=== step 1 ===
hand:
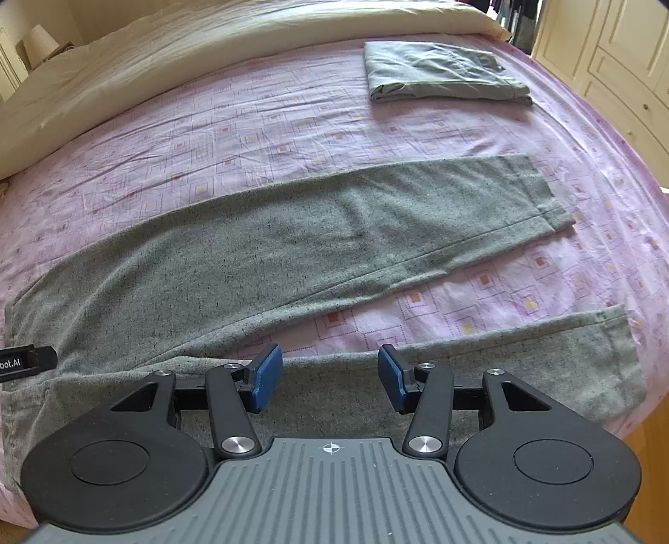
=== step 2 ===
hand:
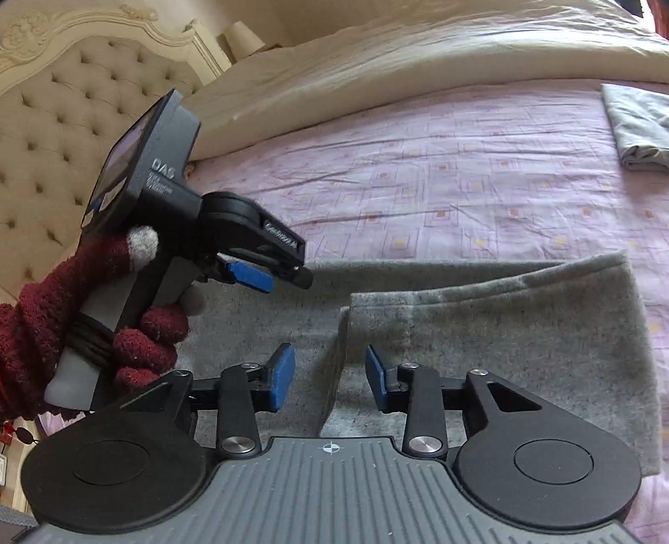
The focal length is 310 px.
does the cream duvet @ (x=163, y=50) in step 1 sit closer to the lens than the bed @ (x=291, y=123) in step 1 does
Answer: no
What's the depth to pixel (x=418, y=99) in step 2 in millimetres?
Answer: about 534 mm
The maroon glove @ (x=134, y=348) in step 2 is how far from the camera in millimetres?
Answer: about 133 mm
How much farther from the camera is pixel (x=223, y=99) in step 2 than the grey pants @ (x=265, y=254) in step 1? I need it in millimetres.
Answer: 584 mm
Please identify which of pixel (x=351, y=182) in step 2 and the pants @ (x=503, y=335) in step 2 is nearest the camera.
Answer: the pants @ (x=503, y=335) in step 2
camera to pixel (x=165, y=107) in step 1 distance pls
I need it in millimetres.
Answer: about 528 mm
